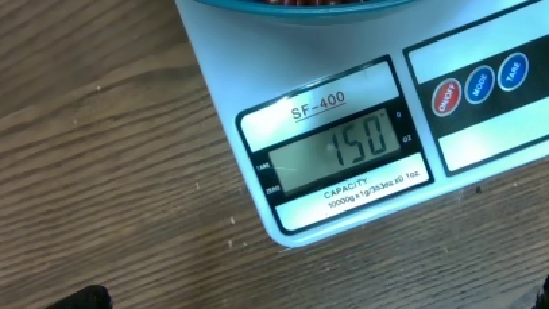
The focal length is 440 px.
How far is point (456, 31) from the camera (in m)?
0.176
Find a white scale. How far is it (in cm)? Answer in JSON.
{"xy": [385, 108], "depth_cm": 17.9}
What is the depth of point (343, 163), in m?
0.183
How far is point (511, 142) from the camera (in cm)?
18.2
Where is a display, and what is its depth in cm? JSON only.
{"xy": [360, 141], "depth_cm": 18.1}
